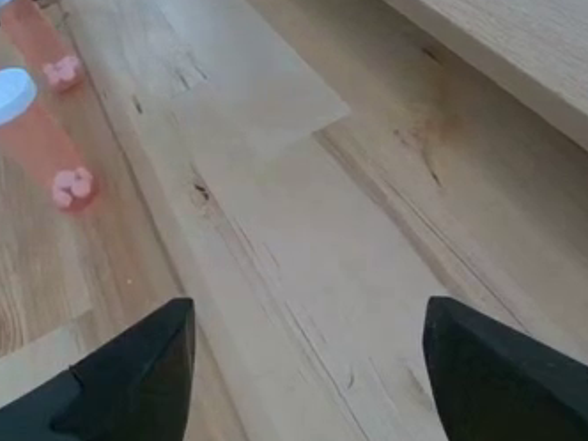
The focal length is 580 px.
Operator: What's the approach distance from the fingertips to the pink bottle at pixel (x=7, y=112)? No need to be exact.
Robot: 121 mm
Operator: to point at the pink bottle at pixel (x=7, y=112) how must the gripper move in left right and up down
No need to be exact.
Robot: Left: 107 mm, then up: 18 mm
